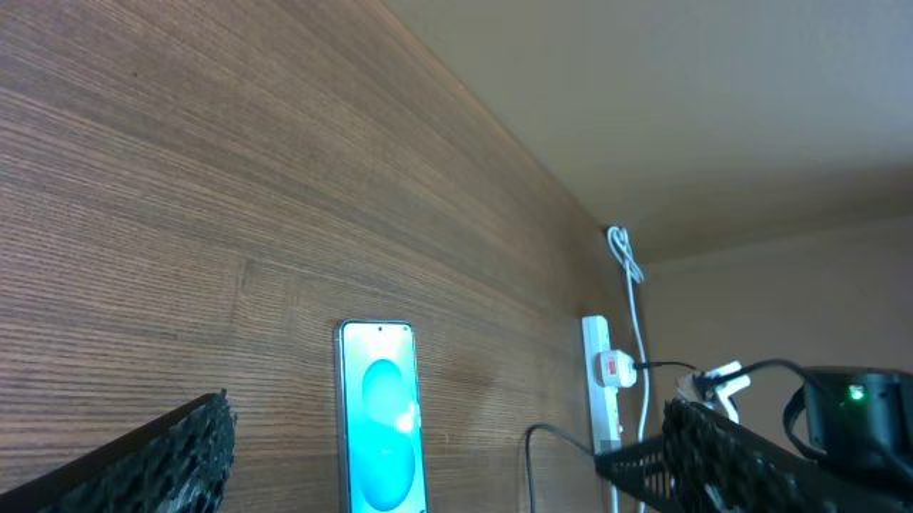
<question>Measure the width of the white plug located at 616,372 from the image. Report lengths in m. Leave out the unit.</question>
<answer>0.050</answer>
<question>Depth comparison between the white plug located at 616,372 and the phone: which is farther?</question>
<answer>white plug</answer>
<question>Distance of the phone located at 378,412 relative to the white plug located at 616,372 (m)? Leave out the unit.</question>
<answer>0.423</answer>
